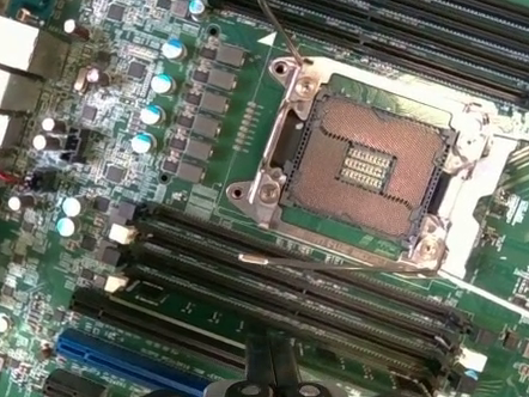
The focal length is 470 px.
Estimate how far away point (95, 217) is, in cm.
21.0
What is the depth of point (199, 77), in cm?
20.2
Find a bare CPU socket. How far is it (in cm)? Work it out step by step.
Pixel: (363, 162)
Edges: (299, 144), (432, 189)
Apparent size = sqrt((432 - 299)^2 + (189 - 144)^2) = 140 px
True size ≈ 5.8 cm
Depth = focal length * true size / apparent size = 470 * 5.8 / 140 = 19.5 cm
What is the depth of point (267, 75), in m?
0.20
